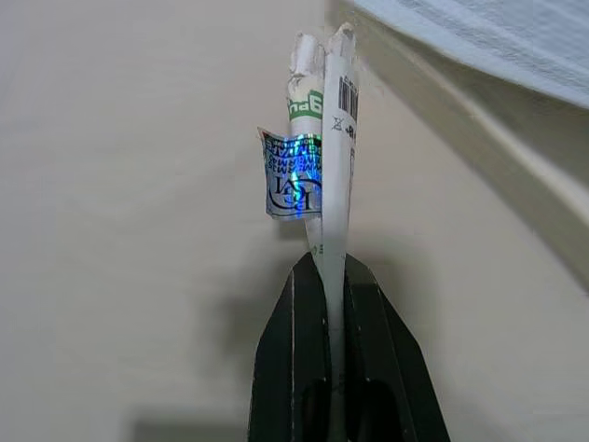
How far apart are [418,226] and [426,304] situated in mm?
28

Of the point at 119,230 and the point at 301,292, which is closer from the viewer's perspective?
the point at 301,292

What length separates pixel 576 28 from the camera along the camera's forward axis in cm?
14.2

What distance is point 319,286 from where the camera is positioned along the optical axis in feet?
0.267

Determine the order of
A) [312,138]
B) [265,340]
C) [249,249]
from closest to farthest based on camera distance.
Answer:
1. [265,340]
2. [312,138]
3. [249,249]

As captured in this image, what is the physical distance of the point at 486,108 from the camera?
0.135 metres

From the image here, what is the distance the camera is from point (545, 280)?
0.118 m

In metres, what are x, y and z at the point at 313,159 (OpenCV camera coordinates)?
(0.005, -0.015, 0.095)

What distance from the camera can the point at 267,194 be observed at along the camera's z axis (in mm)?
95

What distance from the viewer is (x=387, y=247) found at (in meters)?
0.128

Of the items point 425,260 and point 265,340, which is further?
point 425,260

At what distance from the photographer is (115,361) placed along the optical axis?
120 millimetres

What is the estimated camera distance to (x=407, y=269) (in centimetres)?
12.4

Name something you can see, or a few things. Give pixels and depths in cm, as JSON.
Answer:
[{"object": "thin flattened white wrapper", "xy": [326, 155], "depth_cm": 9.6}]

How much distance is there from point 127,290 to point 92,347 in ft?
0.067

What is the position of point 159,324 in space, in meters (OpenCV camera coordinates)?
(-0.044, 0.034, 0.124)

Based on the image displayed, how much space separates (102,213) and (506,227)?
15.0 centimetres

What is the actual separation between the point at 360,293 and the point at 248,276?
59 millimetres
